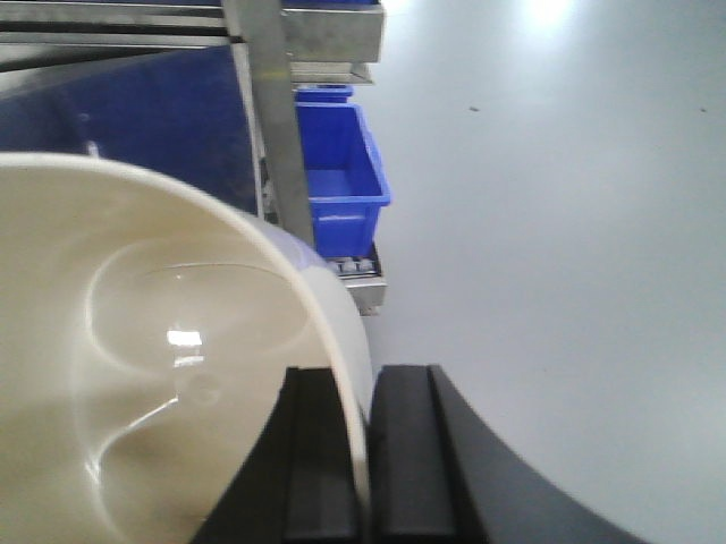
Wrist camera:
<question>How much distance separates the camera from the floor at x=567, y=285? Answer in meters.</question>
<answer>1.44 metres</answer>
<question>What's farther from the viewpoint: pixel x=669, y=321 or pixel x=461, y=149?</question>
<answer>pixel x=461, y=149</answer>
